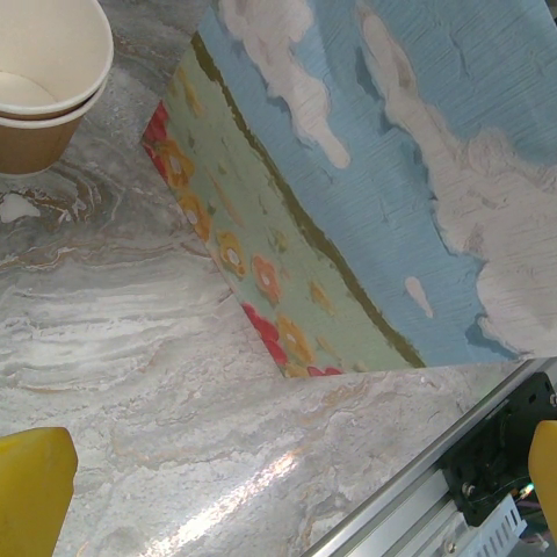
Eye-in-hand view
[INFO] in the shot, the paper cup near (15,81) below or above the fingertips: above
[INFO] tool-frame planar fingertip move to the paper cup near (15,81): left 17.5 centimeters, up 6.2 centimeters
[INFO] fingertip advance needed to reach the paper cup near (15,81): 23.1 centimeters
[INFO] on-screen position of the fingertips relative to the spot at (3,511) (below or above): above
